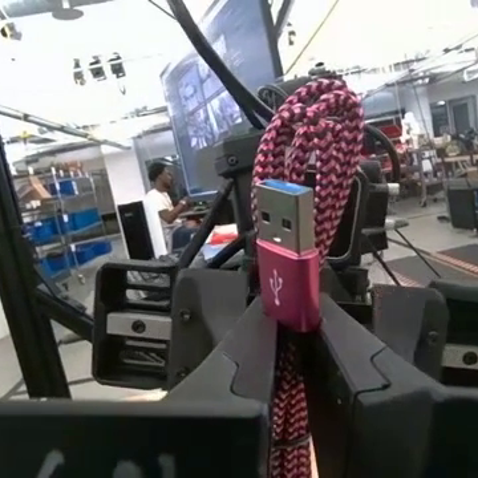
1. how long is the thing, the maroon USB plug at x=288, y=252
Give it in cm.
about 3.1 cm
